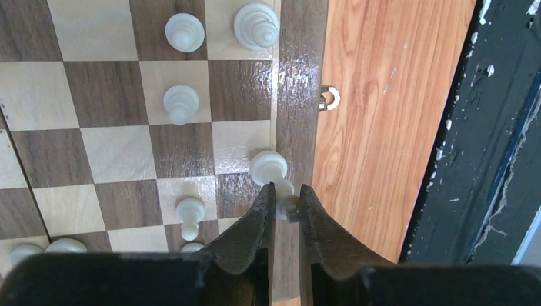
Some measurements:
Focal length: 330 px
How far into the scene is the spot at pixel (492, 113), counting from the camera?
I'd say 22.4 cm.

How far into the scene is the spot at pixel (257, 33), counting from the camera?
I'd say 14.1 cm.

How far into the scene is the spot at pixel (267, 163), counting from the camera?
I'd say 17.5 cm.

